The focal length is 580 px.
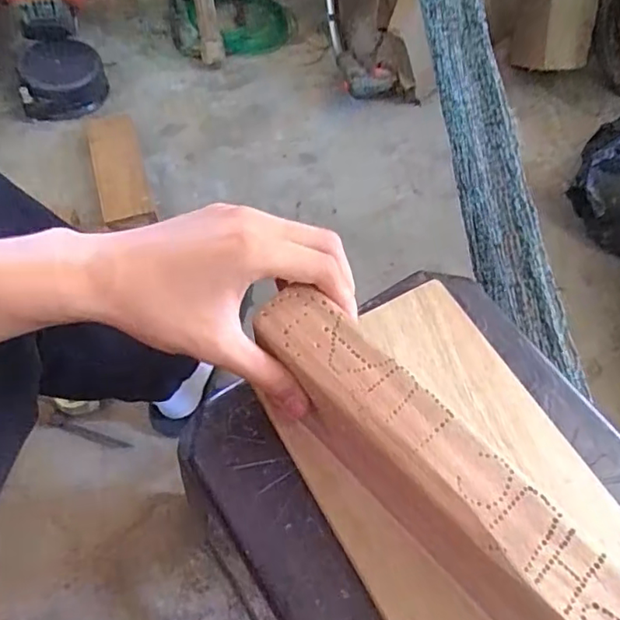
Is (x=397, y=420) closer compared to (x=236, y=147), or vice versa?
(x=397, y=420)

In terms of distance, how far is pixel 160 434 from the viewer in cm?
84.4

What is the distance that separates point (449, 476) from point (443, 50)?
54.5 cm

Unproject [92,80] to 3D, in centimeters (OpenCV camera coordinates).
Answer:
(-41.5, -43.7, 110.0)

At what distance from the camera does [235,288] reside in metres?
0.292

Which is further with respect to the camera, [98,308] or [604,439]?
[604,439]

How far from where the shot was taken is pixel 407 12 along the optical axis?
1026mm

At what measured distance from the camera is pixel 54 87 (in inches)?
43.96

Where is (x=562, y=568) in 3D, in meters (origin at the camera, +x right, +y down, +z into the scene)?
(0.108, 0.111, 0.249)

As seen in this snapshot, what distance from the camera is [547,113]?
1.201 m

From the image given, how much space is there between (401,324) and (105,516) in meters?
0.573

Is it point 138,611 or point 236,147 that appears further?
point 236,147

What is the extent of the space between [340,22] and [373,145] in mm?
323

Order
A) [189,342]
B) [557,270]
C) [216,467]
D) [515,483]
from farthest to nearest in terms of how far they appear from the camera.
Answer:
[557,270] > [216,467] > [189,342] > [515,483]

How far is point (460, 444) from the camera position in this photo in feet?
0.897

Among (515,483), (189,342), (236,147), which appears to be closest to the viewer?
(515,483)

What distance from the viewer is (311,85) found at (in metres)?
1.190

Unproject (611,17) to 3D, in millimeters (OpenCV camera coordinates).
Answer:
(597, -579, 1138)

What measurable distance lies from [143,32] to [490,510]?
1.372 meters

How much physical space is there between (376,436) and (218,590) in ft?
1.879

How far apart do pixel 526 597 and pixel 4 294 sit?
0.918 feet

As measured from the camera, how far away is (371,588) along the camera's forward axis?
33.8cm

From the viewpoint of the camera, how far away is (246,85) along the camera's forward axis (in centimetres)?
122.3
